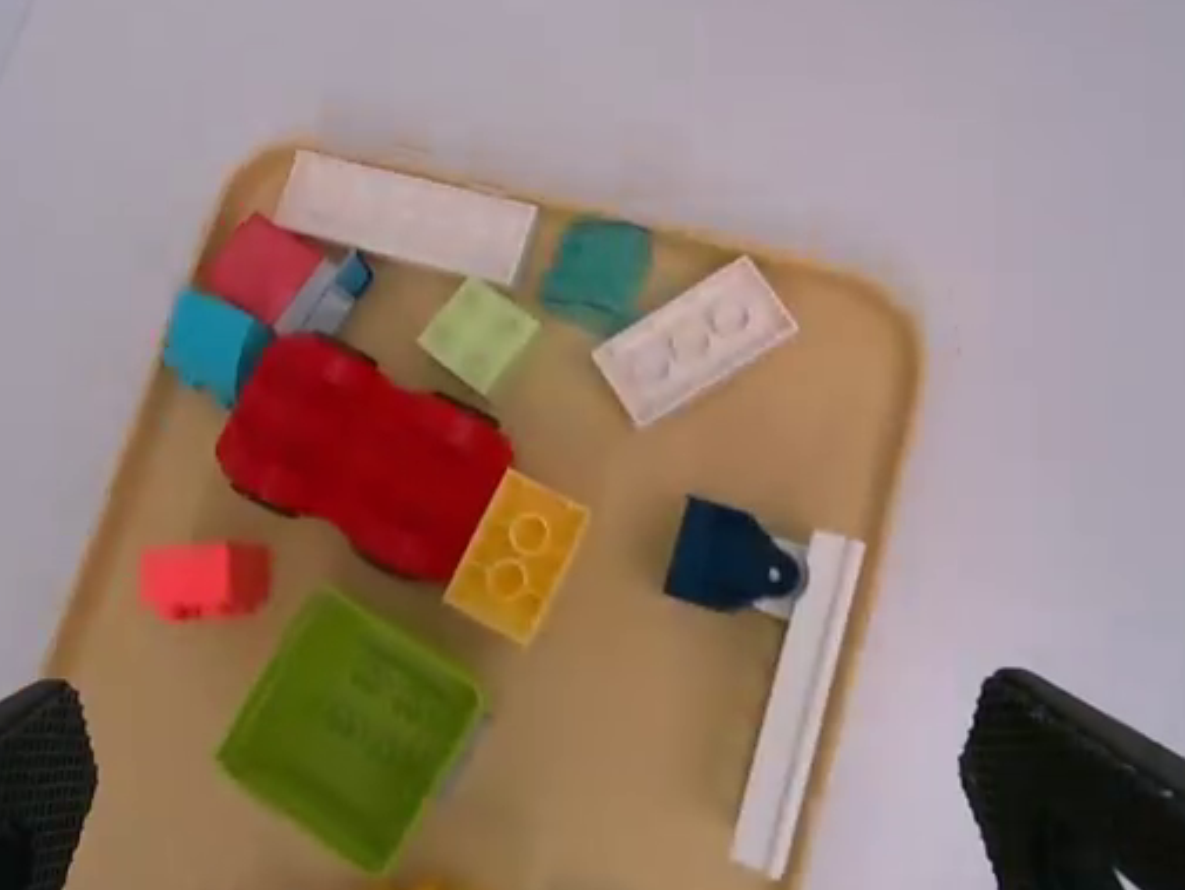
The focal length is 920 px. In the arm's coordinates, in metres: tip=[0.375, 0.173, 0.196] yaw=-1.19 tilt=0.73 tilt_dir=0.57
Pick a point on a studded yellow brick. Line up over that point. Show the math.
Studded yellow brick: pixel (519, 557)
Where the gripper would land: (642, 665)
Gap right in the image ≈ -0.038 m
Gap up in the image ≈ 0.035 m
Image right, in the arm's axes = (cos(yaw), sin(yaw)) = (cos(-1.19), sin(-1.19)) = (0.372, -0.928)
Image up, in the arm's axes = (-sin(yaw), cos(yaw)) = (0.928, 0.372)
Move = gap right × image right + gap up × image up = -0.038 × (0.372, -0.928) + 0.035 × (0.928, 0.372) = (0.018, 0.048) m
Goal = tip + move = (0.375, 0.173) + (0.018, 0.048) = (0.393, 0.221) m
Distance to move = √(0.018² + 0.048²) = 0.051 m
Lined up before the move (within 0.02 m)? 0.051 ≥ 0.02, so no
